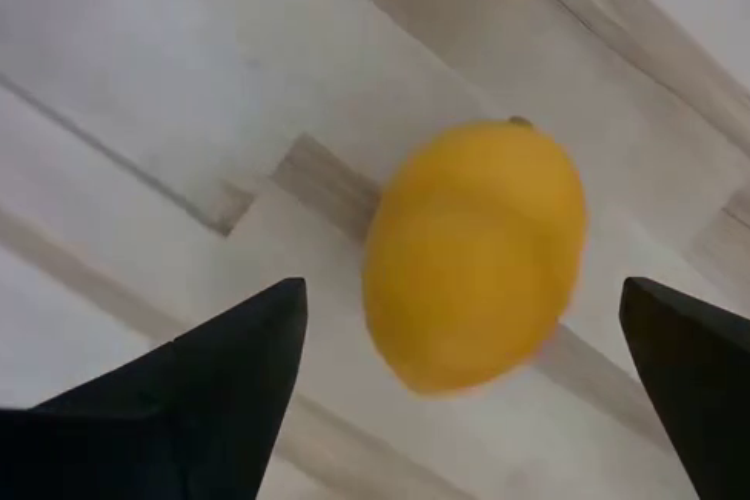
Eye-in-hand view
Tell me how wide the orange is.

approximately 5.6 cm

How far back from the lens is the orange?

approximately 11.4 cm

